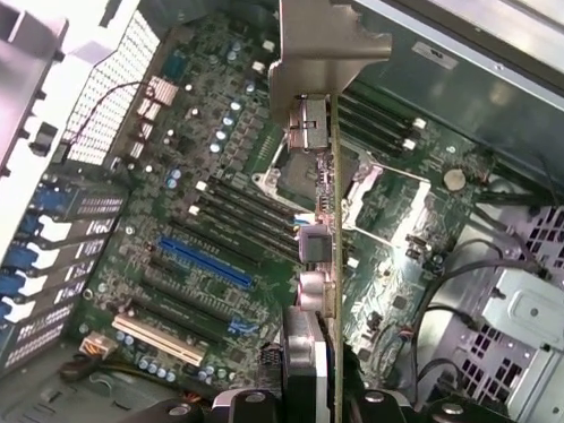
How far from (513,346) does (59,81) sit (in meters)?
0.379

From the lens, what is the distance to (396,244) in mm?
358

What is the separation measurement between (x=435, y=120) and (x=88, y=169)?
29.6 centimetres

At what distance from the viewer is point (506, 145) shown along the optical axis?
1.239 ft

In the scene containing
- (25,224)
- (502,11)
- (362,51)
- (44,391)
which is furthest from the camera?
(502,11)

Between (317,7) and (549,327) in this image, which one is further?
(549,327)

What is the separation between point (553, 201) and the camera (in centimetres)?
40.2

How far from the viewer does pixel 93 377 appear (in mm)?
361

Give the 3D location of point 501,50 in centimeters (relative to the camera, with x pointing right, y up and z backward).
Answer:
(12.5, 9.2, -25.5)

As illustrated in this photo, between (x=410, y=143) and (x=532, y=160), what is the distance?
106 mm

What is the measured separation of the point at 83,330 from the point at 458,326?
1.151 ft

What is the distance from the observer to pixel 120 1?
269 millimetres

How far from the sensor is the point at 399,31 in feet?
0.880

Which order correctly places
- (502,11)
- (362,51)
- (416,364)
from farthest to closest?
(502,11), (416,364), (362,51)

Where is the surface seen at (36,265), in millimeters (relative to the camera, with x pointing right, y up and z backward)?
(-164, -36, -297)

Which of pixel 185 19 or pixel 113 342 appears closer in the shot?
pixel 185 19

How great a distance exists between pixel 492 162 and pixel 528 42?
0.417ft

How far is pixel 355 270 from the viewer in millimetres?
399

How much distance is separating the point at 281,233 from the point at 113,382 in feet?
0.627

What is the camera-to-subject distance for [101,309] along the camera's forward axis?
403 mm

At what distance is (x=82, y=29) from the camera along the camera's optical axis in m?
0.271

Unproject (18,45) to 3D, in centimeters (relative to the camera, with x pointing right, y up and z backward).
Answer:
(-22.4, 14.1, -38.4)
